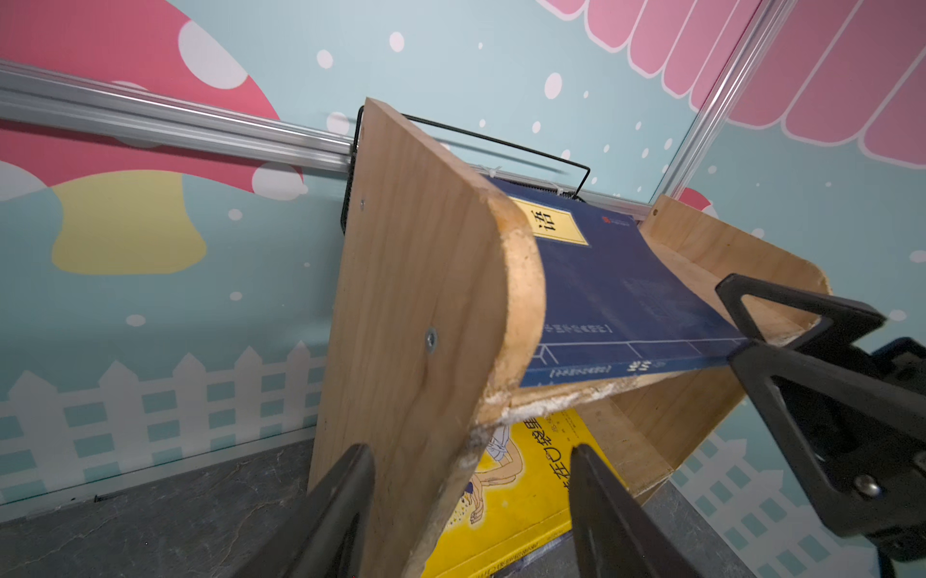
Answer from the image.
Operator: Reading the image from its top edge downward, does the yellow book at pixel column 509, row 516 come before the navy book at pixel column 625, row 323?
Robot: no
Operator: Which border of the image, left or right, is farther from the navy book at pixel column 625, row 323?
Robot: left
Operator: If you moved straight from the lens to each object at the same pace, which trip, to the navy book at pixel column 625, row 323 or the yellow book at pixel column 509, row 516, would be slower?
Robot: the yellow book
